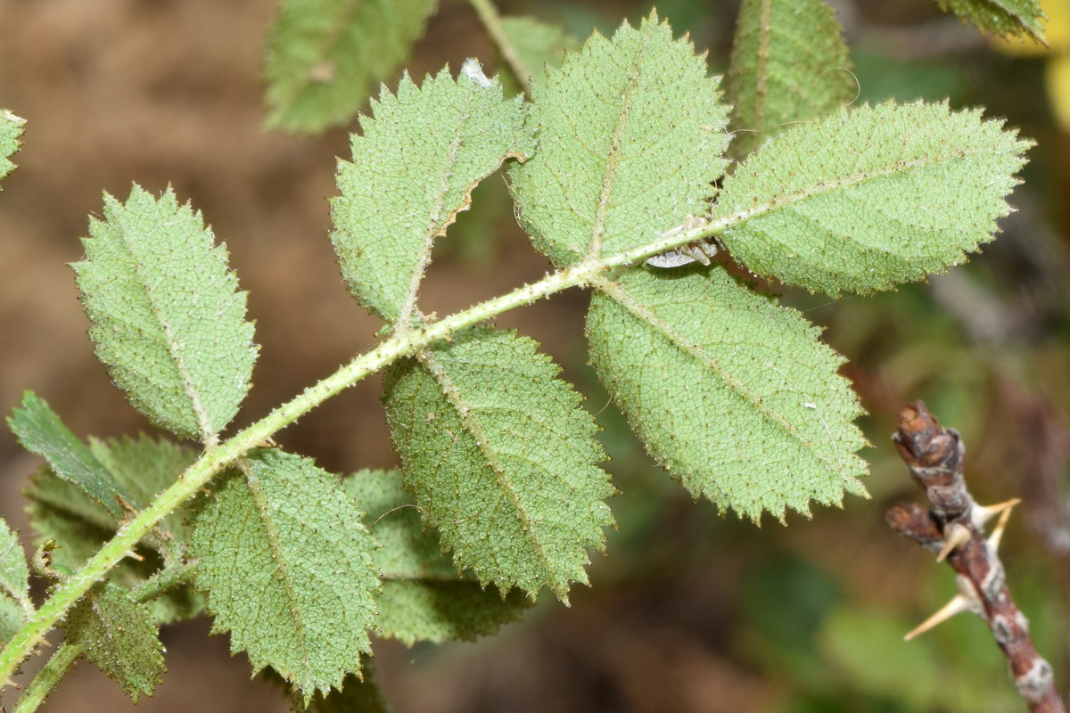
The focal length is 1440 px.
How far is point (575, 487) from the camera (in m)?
0.090
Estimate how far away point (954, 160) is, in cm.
8.8
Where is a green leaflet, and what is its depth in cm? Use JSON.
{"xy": [870, 197], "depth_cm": 8.9}
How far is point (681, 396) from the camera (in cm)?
9.0
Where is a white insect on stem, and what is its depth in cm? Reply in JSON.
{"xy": [685, 250], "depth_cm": 9.1}
